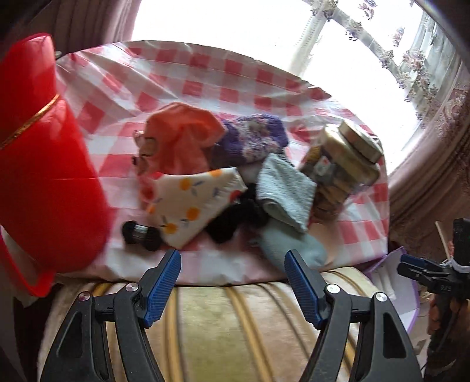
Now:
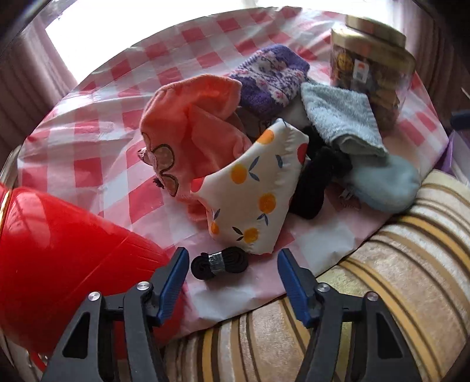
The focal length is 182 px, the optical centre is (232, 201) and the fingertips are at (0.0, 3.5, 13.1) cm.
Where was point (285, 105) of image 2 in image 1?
[248, 161]
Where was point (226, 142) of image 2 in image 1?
[192, 162]
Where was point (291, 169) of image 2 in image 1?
[220, 201]
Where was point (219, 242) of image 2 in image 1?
[149, 220]
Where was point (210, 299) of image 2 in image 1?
[121, 257]
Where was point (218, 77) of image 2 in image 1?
[216, 118]
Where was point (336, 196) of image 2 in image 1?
[246, 239]
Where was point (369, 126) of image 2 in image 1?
[302, 207]
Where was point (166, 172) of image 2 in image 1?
[144, 157]
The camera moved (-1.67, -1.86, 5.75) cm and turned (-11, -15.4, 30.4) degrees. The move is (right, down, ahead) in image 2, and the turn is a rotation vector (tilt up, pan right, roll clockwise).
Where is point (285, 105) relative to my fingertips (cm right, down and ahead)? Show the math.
Match in image 1: (248, 161)
Lens distortion: too large to triangulate
Estimated depth ≈ 16.7 cm
Right of the camera ≈ 5.7 cm
Down from the camera ≈ -10.2 cm
Offset = (right, down, depth) − fingertips = (5.7, -10.2, 16.7) − (0.0, 3.5, 13.1) = (5.7, -13.7, 3.6) cm
Between the fingers? no
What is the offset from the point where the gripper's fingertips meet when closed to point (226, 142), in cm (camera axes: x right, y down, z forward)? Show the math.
Match in image 1: (192, 162)
Lens distortion: too large to triangulate
Estimated depth ≈ 16.0 cm
Right of the camera ≈ -0.6 cm
Down from the camera ≈ -5.4 cm
Offset = (right, down, depth) − fingertips = (-0.6, -5.4, 16.0) − (0.0, 3.5, 13.1) = (-0.6, -8.9, 2.9) cm
Between the fingers? no
